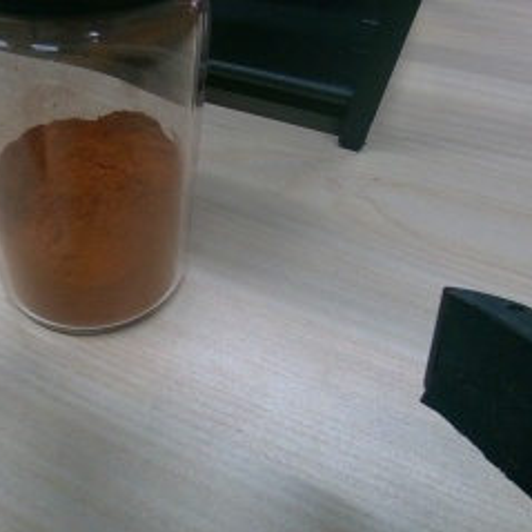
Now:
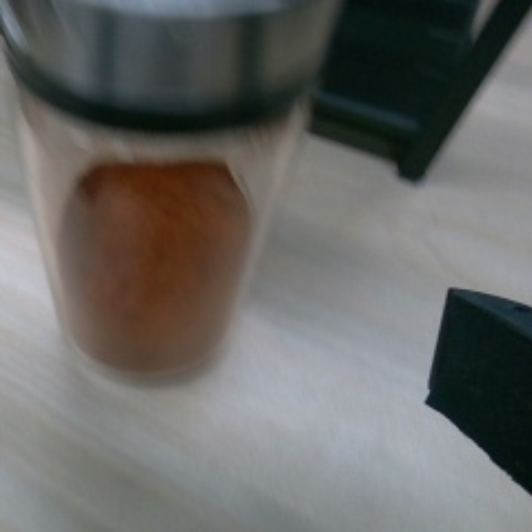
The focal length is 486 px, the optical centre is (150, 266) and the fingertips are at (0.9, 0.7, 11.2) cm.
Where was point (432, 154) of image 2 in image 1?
[370, 123]
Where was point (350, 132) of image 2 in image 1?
[290, 107]
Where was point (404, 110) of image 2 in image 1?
[334, 80]
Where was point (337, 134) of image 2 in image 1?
[281, 114]
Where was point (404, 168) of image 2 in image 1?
[343, 136]
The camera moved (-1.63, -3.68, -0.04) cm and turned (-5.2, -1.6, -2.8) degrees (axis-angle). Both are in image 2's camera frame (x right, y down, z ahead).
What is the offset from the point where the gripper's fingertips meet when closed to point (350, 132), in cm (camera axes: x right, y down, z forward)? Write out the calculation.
In image 1: (290, 107)
Lens distortion: small
Corrected for the turn = (290, 107) rotated by (5.2, 1.6, 2.8) degrees = (319, 63)
Disparity in y = 63 - 132 = -69 px
Pixels from centre = 63 - 266 = -203 px
Depth = (focal length * move down - pixels from centre * move ahead) / disparity = (486 * (-3.68) - (-203) * (-0.04)) / (-69) = (-1788.48 - 8.12) / (-69) = -1796.6 / (-69) = 26.0 cm
Right of the camera = (x - centre x) * depth / focal length = (350 - 150) * 26.0 / 486 = 10.7 cm
Down from the camera = (y - centre y) * depth / focal length = (132 - 266) * 26.0 / 486 = -7.2 cm
Offset = (right, down, depth) - fingertips = (10.7, -7.2, 26.0) - (0.9, 0.7, 11.2) = (9.8, -7.9, 14.8) cm
Between the fingers? no
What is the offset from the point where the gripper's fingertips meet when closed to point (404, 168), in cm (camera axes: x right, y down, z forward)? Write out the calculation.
In image 1: (343, 136)
Lens distortion: small
Corrected for the turn = (343, 136) rotated by (5.2, 1.6, 2.8) degrees = (372, 96)
Disparity in y = 96 - 168 = -72 px
Pixels from centre = 96 - 266 = -170 px
Depth = (focal length * move down - pixels from centre * move ahead) / disparity = (486 * (-3.68) - (-170) * (-0.04)) / (-72) = (-1788.48 - 6.8) / (-72) = -1795.28 / (-72) = 24.9 cm
Right of the camera = (x - centre x) * depth / focal length = (404 - 150) * 24.9 / 486 = 13.0 cm
Down from the camera = (y - centre y) * depth / focal length = (168 - 266) * 24.9 / 486 = -5.0 cm
Offset = (right, down, depth) - fingertips = (13.0, -5.0, 24.9) - (0.9, 0.7, 11.2) = (12.1, -5.7, 13.7) cm
Between the fingers? no
